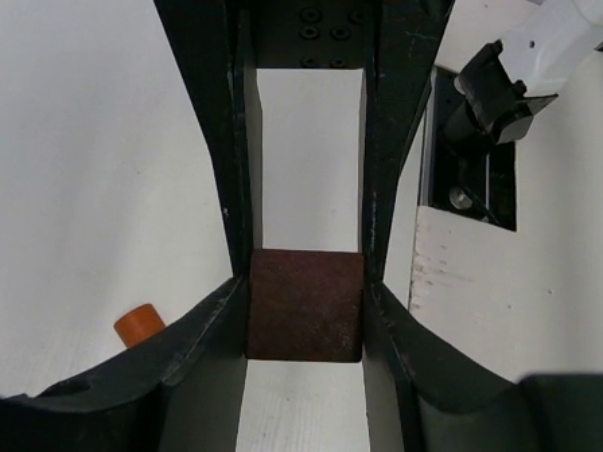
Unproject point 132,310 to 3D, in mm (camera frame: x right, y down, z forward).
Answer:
(-145, 72, 458)

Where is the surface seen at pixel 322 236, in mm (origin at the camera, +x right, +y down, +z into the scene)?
(21, 10, 533)

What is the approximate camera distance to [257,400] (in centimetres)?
45.7

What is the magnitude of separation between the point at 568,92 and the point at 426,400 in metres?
0.781

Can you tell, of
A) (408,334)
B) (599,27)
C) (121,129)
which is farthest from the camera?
(121,129)

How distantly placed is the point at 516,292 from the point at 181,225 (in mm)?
367

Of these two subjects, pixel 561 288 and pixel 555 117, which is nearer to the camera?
pixel 561 288

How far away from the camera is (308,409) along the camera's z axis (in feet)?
1.526

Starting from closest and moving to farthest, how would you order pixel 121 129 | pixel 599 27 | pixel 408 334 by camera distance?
pixel 408 334 → pixel 599 27 → pixel 121 129

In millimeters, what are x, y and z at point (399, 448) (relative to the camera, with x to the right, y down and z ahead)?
(14, 31, 72)

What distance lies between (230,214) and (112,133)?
0.417 metres

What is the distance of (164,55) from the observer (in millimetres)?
564

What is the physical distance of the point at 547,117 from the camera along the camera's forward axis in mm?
692

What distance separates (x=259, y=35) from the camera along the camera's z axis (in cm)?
16.7

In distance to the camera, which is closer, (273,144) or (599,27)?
(599,27)

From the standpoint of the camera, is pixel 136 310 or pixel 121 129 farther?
pixel 121 129

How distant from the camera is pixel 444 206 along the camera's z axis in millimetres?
586

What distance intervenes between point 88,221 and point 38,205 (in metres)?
0.044

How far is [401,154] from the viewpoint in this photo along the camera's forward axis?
133 millimetres

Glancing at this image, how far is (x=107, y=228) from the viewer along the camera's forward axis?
479 mm

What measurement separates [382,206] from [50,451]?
10.3cm

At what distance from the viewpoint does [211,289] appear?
483mm

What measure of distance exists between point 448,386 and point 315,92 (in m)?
0.553
